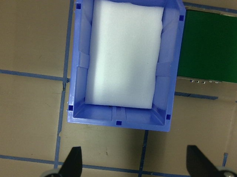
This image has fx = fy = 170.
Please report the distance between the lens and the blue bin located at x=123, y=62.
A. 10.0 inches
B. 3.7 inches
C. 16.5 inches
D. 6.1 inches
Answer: C
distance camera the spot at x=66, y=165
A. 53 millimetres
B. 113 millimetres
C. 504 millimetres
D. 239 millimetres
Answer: B
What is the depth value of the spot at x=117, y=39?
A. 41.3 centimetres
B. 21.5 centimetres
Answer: A
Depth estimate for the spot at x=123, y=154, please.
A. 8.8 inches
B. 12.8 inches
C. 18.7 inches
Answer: C
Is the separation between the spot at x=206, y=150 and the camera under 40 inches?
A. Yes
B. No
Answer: A
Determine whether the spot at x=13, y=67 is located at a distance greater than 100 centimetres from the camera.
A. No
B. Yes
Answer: A
